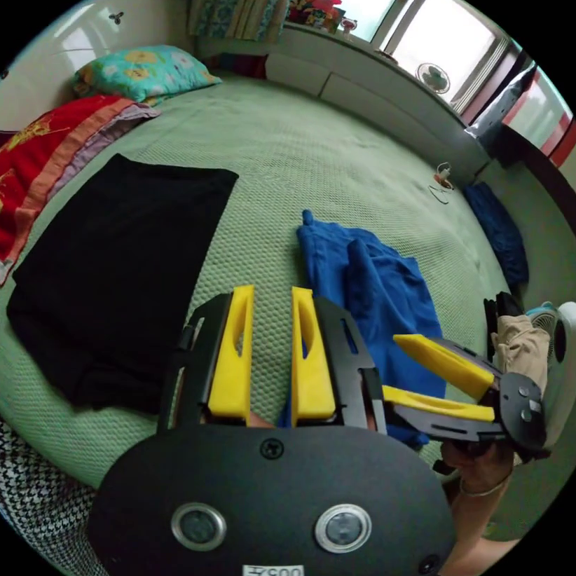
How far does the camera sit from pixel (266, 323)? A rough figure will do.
about 24 centimetres
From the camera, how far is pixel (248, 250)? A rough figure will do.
about 27 centimetres
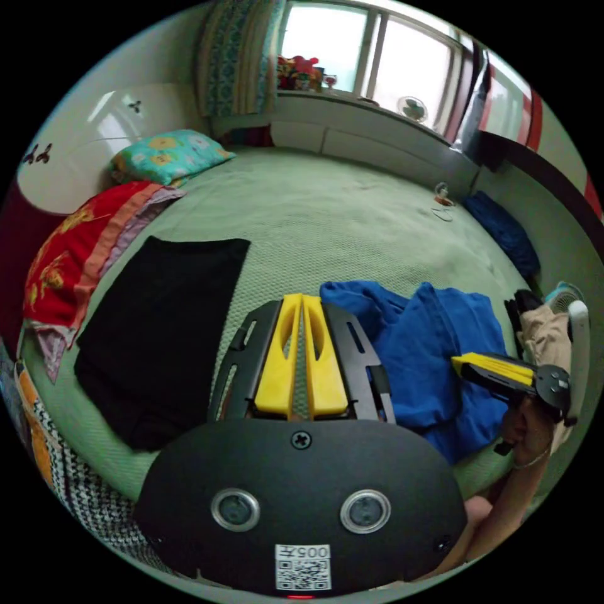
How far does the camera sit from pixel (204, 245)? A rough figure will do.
about 32 centimetres
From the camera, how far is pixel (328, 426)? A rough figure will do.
about 5 centimetres
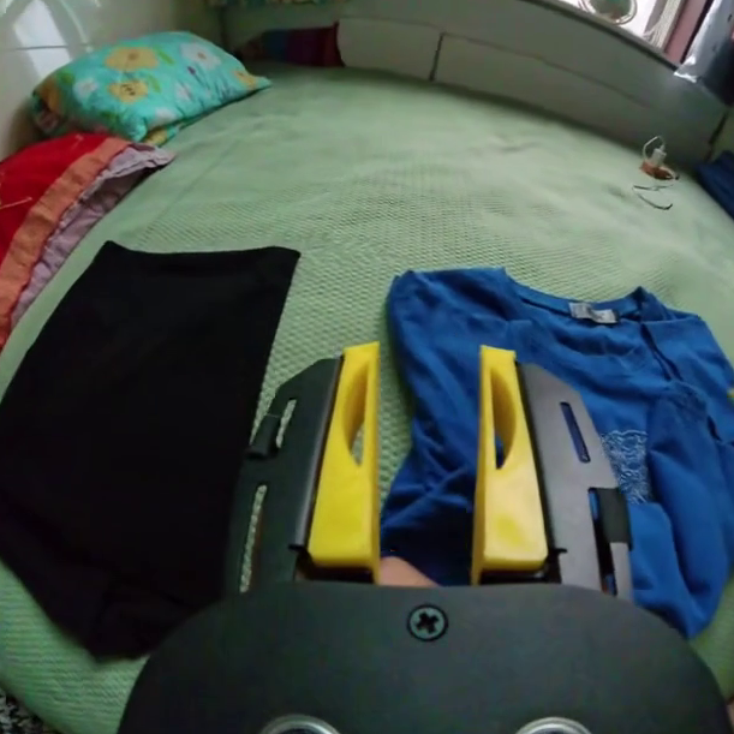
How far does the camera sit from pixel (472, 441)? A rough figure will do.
about 25 centimetres
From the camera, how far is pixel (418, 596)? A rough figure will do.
about 5 centimetres
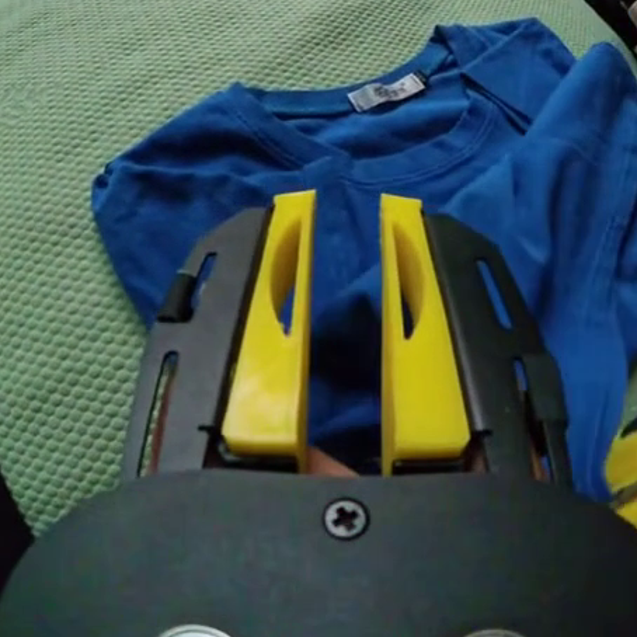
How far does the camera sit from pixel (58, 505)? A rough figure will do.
about 20 centimetres
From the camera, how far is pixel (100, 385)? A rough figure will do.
about 22 centimetres
